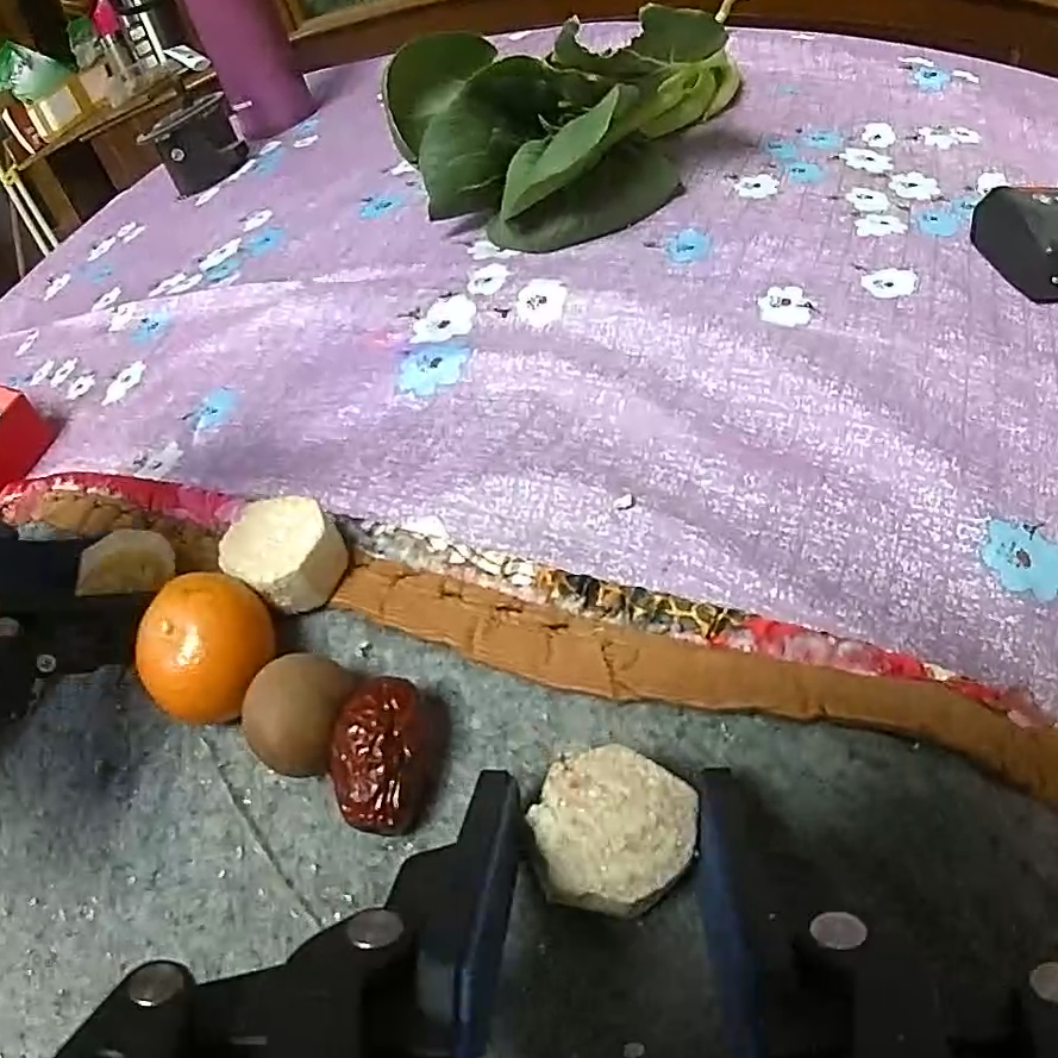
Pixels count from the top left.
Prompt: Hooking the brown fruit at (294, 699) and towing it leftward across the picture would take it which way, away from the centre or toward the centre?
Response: Away from the centre

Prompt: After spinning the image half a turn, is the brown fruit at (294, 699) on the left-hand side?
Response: No

